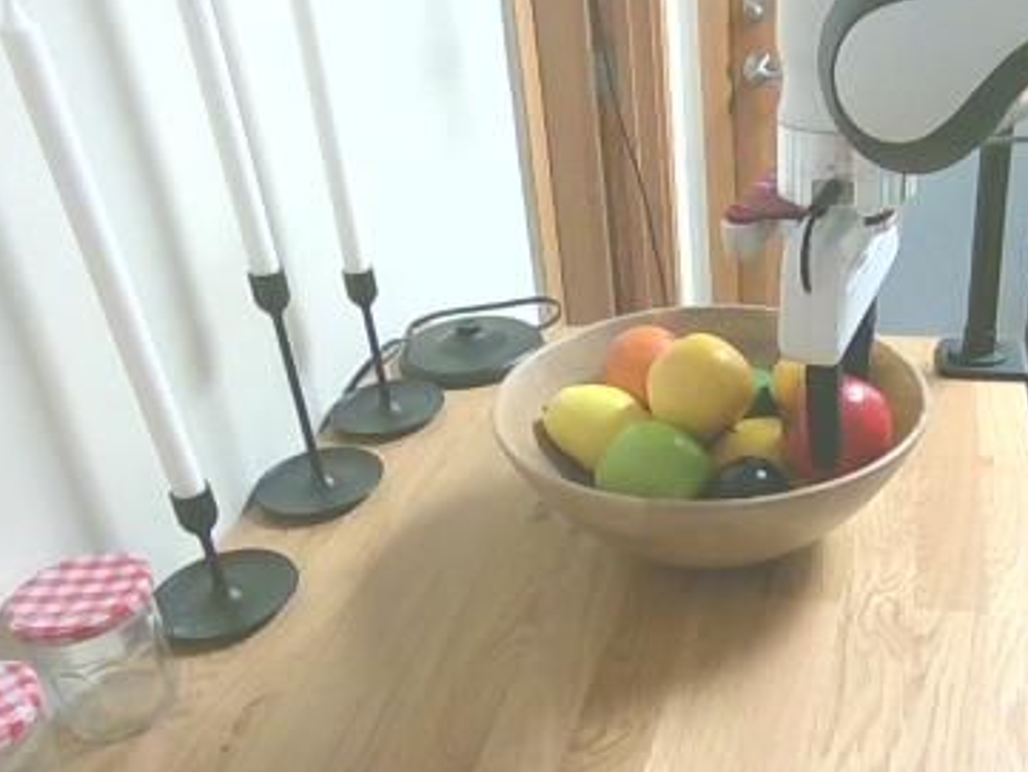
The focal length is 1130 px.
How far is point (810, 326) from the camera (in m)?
0.65
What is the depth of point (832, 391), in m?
0.71
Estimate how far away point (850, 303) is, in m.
0.67
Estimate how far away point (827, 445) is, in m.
0.74
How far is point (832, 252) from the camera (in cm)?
63.2
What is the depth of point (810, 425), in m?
0.73
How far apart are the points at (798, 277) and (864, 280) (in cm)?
7.8
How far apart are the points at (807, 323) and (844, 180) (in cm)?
8.8
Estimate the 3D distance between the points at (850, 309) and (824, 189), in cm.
7.2
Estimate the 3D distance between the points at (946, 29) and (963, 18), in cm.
0.8
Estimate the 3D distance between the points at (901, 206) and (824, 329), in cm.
18.4
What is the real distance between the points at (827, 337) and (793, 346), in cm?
2.1
